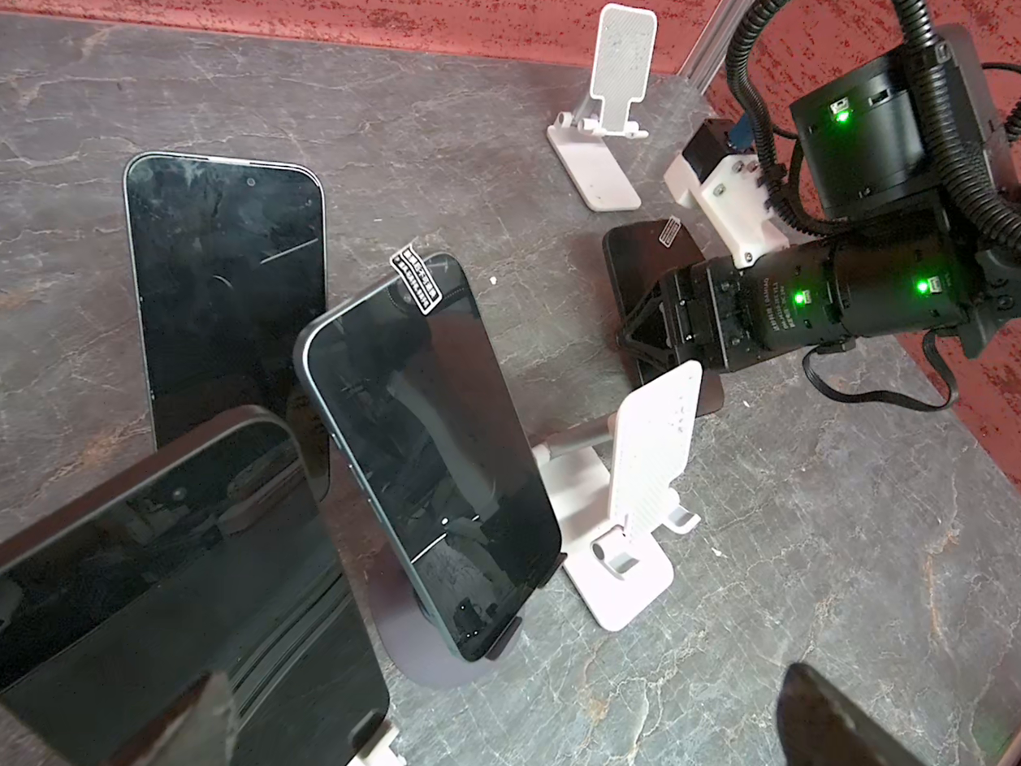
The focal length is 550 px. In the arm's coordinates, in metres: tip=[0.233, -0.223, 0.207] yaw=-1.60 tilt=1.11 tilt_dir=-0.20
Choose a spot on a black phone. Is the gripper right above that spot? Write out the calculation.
Black phone: at (401, 374)
Where the gripper would land: (370, 760)
Gap right in the image ≈ -0.017 m, ignoring height (the point only appears right of the landing spot because of the viewpoint)
Gap up in the image ≈ 0.101 m
Image right, in the arm's axes = (cos(yaw), sin(yaw)) = (cos(-1.60), sin(-1.60)) = (-0.029, -1.000)
Image up, in the arm's axes = (-sin(yaw), cos(yaw)) = (1.000, -0.029)
Move = gap right × image right + gap up × image up = -0.017 × (-0.029, -1.000) + 0.101 × (1.000, -0.029) = (0.101, 0.014) m
Target = tip + move = (0.233, -0.223) + (0.101, 0.014) = (0.334, -0.209) m
Length of the move = √(0.101² + 0.014²) = 0.102 m
Lined up (within 0.02 m)? 0.102 ≥ 0.02, so no
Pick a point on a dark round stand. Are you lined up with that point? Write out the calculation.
Dark round stand: at (423, 655)
Where the gripper would land: (370, 760)
Gap right in the image ≈ 0.028 m
Gap up in the image ≈ 0.046 m
Image right, in the arm's axes = (cos(yaw), sin(yaw)) = (cos(-1.60), sin(-1.60)) = (-0.029, -1.000)
Image up, in the arm's axes = (-sin(yaw), cos(yaw)) = (1.000, -0.029)
Move = gap right × image right + gap up × image up = 0.028 × (-0.029, -1.000) + 0.046 × (1.000, -0.029) = (0.045, -0.029) m
Target = tip + move = (0.233, -0.223) + (0.045, -0.029) = (0.278, -0.252) m
Length of the move = √(0.045² + (-0.029)²) = 0.054 m
Lined up (within 0.02 m)? 0.054 ≥ 0.02, so no
